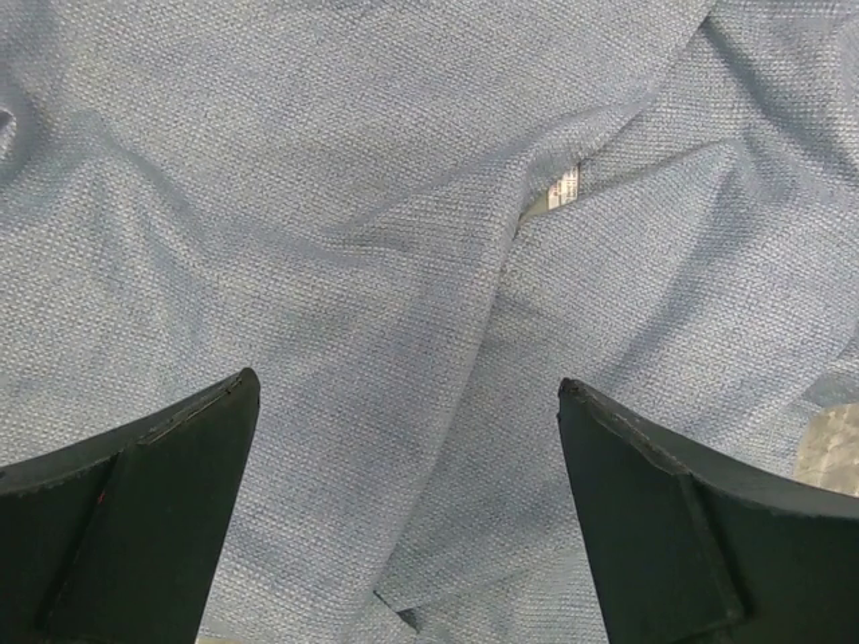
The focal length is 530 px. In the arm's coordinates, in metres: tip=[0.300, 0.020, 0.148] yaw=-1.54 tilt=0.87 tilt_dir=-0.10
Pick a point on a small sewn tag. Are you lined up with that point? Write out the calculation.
Small sewn tag: pixel (564, 183)
Spot straight below the gripper: (381, 356)
Offset right in the picture ≈ 0.104 m
Offset up in the picture ≈ 0.097 m
Picture right, in the arm's axes = (cos(yaw), sin(yaw)) = (cos(-1.54), sin(-1.54)) = (0.031, -1.000)
Picture up, in the arm's axes = (-sin(yaw), cos(yaw)) = (1.000, 0.031)
Move = offset right × picture right + offset up × picture up = 0.104 × (0.031, -1.000) + 0.097 × (1.000, 0.031) = (0.100, -0.101) m
Goal = tip + move = (0.300, 0.020) + (0.100, -0.101) = (0.400, -0.081) m
Length of the move = √(0.100² + (-0.101)²) = 0.142 m
Lined up (within 0.02 m)? 0.142 ≥ 0.02, so no
